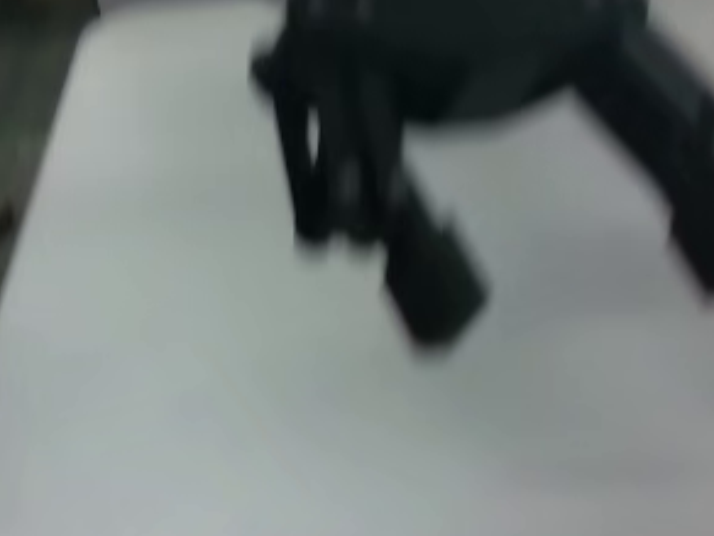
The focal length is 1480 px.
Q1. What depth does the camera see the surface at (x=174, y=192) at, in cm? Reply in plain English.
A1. Around 54.8 centimetres.

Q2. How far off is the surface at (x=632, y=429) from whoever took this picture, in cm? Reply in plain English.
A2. That's 42.9 centimetres.

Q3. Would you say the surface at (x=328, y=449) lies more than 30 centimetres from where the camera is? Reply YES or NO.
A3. YES

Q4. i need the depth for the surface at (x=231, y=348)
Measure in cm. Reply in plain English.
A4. I'd say 47.7 centimetres.

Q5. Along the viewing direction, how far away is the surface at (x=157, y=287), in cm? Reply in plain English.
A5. 50.5 centimetres from the camera.

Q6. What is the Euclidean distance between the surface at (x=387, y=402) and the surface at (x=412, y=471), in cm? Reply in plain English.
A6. Best guess: 3.0 centimetres.

